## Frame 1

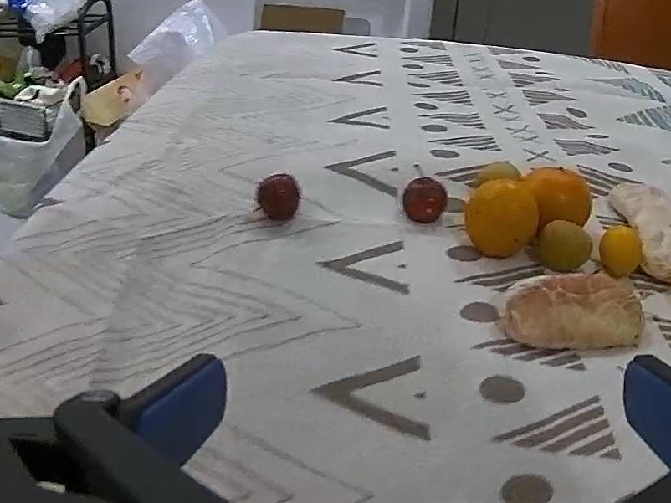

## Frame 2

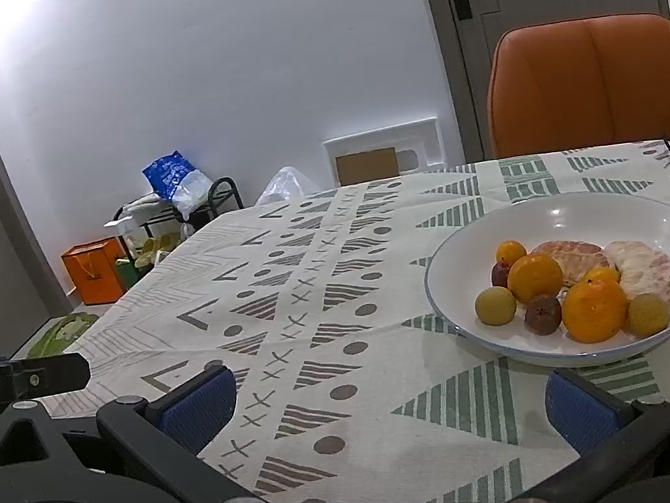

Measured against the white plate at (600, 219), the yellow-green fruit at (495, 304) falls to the left in the image.
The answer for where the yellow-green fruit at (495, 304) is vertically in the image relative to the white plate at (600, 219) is down.
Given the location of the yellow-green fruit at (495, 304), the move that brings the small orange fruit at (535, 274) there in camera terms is 2.7 centimetres left, 2.0 centimetres down and 0.3 centimetres forward.
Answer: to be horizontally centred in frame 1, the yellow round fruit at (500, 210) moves left.
